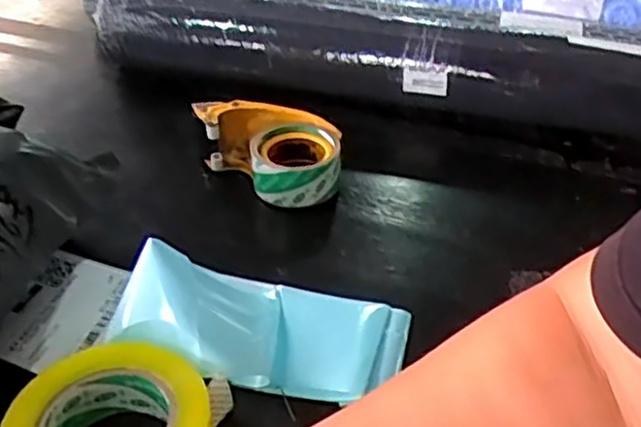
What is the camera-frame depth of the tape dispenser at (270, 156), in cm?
70.6
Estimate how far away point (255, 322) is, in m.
0.493
